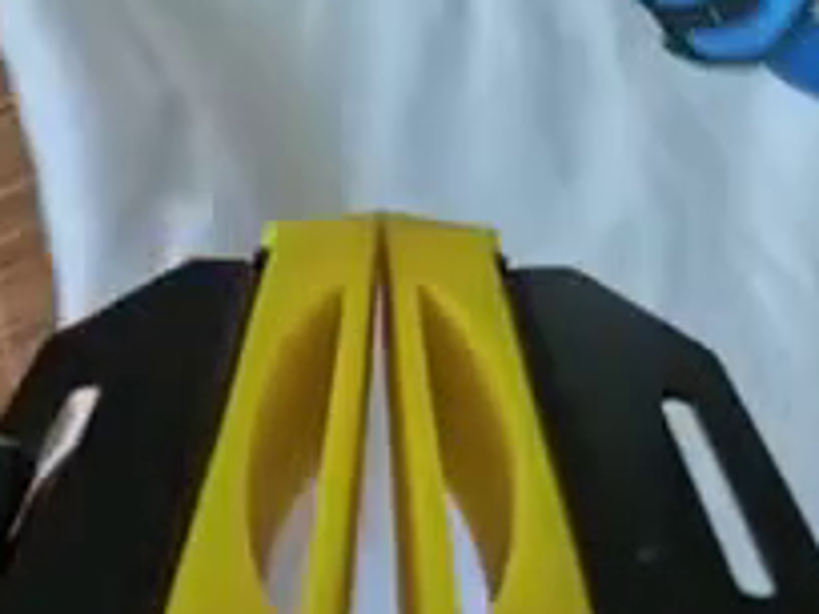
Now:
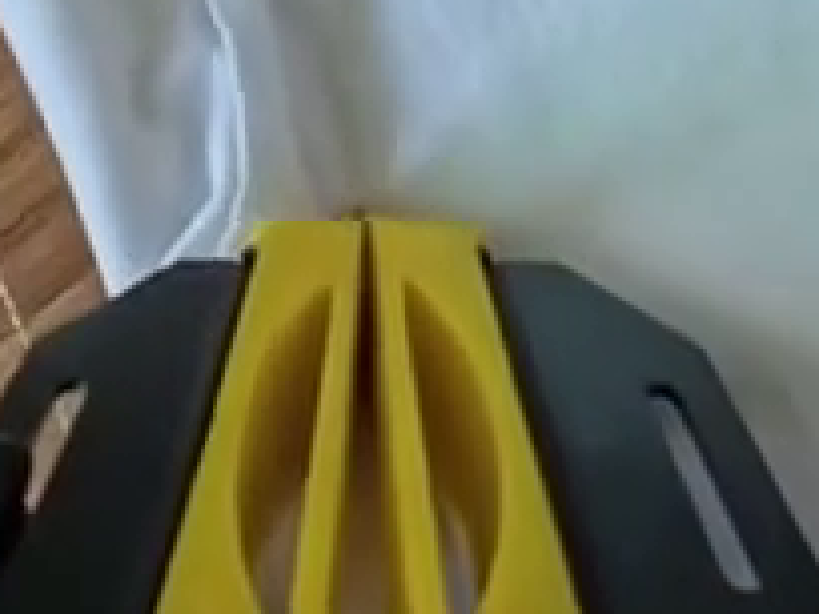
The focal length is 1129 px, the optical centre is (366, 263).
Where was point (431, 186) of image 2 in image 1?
hidden
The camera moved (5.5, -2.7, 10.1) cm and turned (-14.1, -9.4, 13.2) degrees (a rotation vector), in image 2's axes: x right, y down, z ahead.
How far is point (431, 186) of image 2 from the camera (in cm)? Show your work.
In image 1: hidden, so can't triangulate
Estimated depth ≈ 26.4 cm
